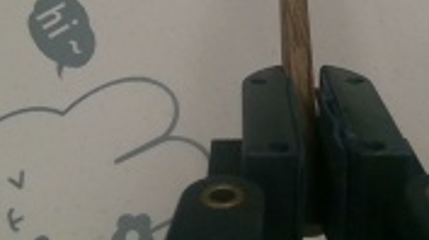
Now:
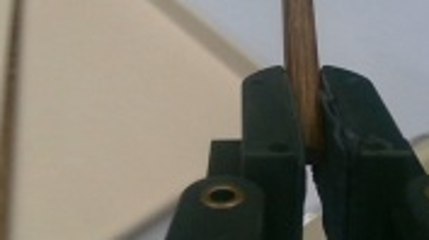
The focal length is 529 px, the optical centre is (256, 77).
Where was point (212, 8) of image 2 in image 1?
out of view
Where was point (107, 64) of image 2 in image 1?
out of view
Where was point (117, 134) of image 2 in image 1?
[420, 38]
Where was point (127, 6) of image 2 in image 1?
out of view
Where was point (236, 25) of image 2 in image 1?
out of view
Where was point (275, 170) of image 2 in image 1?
on the gripper
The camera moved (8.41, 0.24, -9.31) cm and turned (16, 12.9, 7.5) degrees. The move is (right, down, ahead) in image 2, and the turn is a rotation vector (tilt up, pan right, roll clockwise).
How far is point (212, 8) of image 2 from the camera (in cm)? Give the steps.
Match in image 1: out of view, so can't triangulate
Depth: about 35.0 cm
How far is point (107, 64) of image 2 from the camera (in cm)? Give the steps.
Match in image 1: out of view, so can't triangulate
Depth: about 30.0 cm
